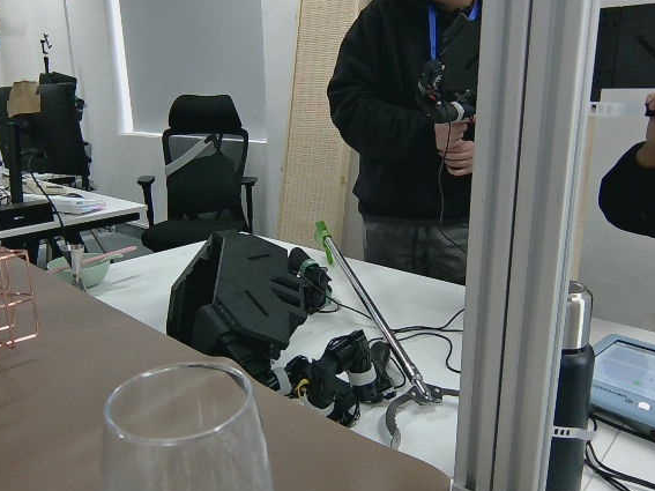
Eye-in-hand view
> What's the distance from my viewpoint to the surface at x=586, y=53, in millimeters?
310mm.
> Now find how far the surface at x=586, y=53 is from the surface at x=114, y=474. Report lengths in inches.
12.8in.
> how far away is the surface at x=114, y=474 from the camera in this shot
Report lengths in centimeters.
21.8cm.
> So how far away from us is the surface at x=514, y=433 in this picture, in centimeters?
38.1cm.
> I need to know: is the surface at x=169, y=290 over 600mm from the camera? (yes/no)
Yes.
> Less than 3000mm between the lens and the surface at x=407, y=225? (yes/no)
Yes.
